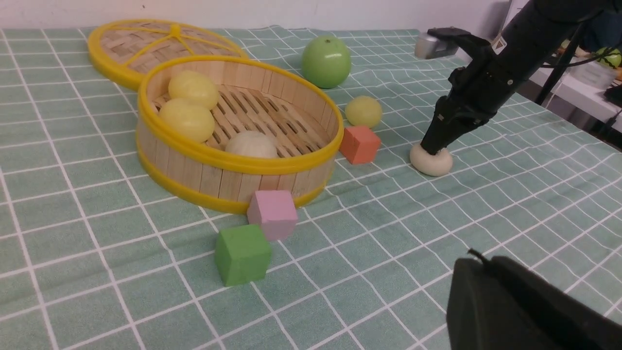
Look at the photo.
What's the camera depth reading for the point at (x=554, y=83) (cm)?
Around 114.0 cm.
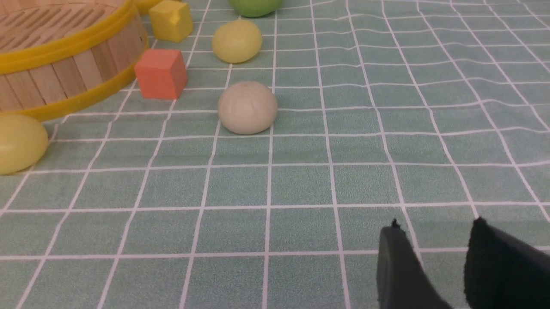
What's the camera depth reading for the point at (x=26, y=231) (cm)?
Around 28.3 cm.
